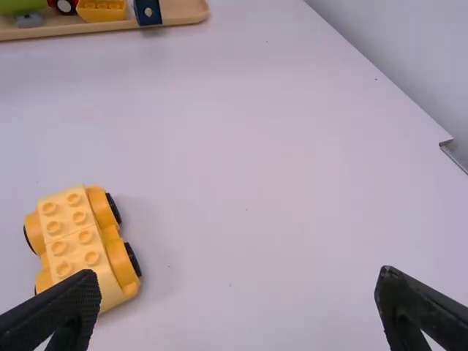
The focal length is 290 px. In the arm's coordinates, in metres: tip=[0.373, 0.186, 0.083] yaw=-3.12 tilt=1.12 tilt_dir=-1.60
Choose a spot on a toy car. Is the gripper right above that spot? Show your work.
Toy car: at (77, 237)
Going straight down, the gripper lands at: (220, 343)
Offset right in the picture ≈ -0.094 m
Offset up in the picture ≈ 0.052 m
Picture right, in the arm's axes = (cos(yaw), sin(yaw)) = (cos(-3.12), sin(-3.12)) = (-1.000, -0.022)
Picture up, in the arm's axes = (-sin(yaw), cos(yaw)) = (0.022, -1.000)
Move = offset right × picture right + offset up × picture up = -0.094 × (-1.000, -0.022) + 0.052 × (0.022, -1.000) = (0.095, -0.050) m
Target = tip + move = (0.373, 0.186) + (0.095, -0.050) = (0.468, 0.136) m
Length of the move = √(0.095² + (-0.050)²) = 0.107 m
Lined up (within 0.02 m)? 0.107 ≥ 0.02, so no
